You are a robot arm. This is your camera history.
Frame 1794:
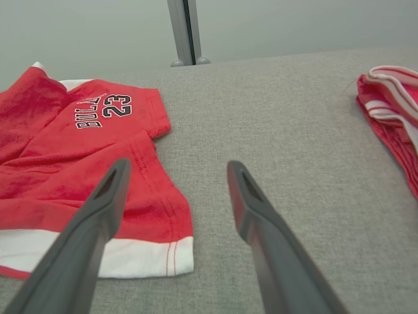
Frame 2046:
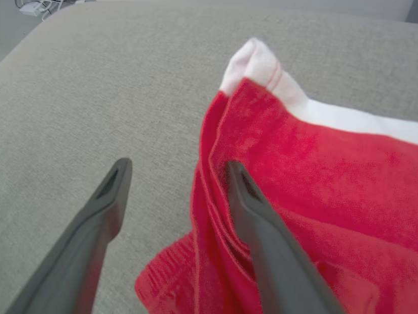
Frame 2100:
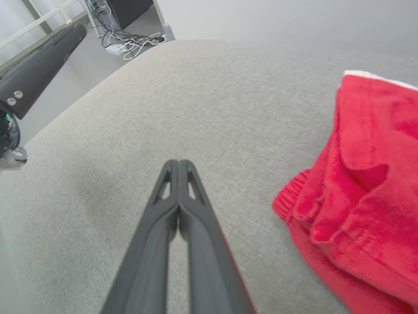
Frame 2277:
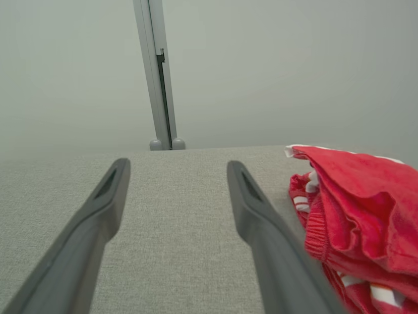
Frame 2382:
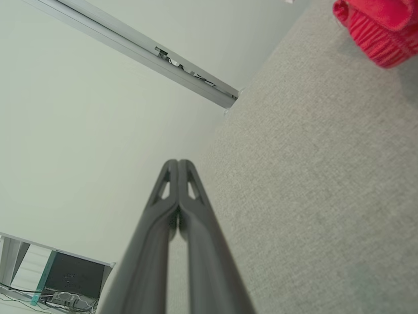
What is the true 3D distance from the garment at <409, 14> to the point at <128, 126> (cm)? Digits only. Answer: 72.2
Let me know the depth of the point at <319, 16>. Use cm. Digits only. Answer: 30.6
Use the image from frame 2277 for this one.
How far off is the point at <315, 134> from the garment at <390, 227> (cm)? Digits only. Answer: 61.5
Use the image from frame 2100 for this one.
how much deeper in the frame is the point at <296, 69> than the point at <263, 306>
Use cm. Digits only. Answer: 17.1
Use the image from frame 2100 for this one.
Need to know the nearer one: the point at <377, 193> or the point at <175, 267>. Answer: point at <377, 193>
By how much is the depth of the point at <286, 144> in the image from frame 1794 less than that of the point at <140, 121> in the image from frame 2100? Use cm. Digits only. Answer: 12.3
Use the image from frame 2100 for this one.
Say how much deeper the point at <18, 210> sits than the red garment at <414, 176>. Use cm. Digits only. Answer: 18.0
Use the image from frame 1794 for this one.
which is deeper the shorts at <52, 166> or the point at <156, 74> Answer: point at <156, 74>
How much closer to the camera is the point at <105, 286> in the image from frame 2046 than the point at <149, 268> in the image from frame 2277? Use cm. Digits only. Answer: 7.2
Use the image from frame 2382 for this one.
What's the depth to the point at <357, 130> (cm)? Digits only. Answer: 19.2
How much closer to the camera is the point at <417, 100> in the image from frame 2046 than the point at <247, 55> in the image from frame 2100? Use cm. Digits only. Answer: 23.4
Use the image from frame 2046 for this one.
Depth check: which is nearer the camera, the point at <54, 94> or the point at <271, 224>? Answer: point at <271, 224>
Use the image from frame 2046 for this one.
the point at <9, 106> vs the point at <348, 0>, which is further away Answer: point at <348, 0>
